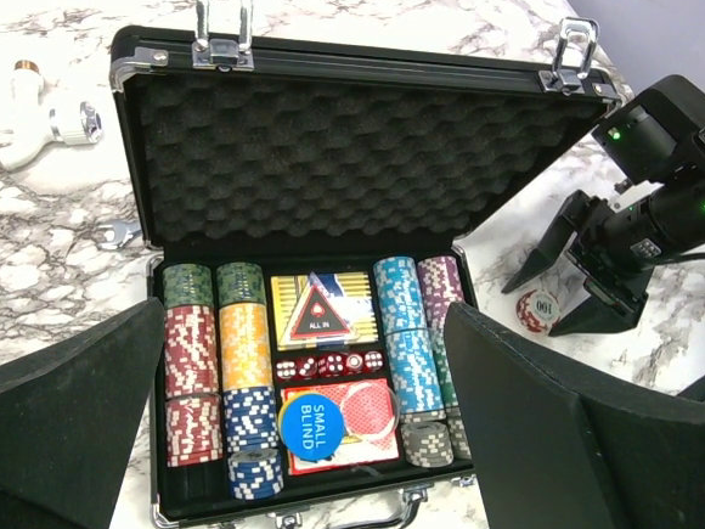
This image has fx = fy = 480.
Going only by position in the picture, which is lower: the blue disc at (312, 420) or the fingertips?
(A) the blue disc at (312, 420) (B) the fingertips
A
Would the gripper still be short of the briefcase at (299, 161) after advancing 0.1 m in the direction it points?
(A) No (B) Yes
B
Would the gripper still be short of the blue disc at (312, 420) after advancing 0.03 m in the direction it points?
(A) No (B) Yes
B
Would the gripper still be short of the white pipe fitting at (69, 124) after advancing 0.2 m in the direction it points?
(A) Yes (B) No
A
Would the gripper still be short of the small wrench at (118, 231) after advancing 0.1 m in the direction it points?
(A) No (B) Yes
B
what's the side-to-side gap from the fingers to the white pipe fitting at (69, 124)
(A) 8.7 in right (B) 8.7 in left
B
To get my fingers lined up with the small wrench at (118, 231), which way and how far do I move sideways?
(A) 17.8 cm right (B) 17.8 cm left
B
